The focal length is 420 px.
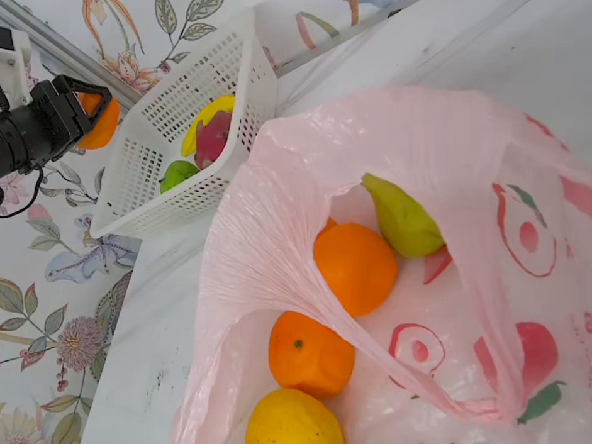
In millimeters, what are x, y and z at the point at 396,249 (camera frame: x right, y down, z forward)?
(80, 23, 391)

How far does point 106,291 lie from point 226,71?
438mm

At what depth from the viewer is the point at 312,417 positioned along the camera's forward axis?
1.134 ft

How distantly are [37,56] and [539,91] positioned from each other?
748 millimetres

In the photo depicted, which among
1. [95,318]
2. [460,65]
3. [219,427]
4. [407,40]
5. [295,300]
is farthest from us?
[95,318]

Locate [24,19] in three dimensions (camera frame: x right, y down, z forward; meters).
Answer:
(-0.474, -0.334, 0.670)

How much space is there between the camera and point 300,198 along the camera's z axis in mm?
257

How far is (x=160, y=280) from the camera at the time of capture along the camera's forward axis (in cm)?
65.0

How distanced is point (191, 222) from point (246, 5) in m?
0.307

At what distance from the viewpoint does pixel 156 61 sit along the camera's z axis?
2.412 feet

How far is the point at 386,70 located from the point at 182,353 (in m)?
0.409

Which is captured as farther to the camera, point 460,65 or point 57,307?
point 57,307

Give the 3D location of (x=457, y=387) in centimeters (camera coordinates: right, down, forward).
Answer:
(11.1, 11.2, 33.5)

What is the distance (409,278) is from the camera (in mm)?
396

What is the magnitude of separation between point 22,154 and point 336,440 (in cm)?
38.9

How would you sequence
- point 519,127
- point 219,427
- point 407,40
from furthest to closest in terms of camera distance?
point 407,40 → point 219,427 → point 519,127

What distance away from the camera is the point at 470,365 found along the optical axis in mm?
338

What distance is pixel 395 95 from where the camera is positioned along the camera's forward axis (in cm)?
23.0

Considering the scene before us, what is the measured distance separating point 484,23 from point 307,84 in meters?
0.216

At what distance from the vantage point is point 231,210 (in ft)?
0.884

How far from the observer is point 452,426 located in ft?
1.073

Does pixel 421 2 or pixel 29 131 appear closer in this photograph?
pixel 29 131
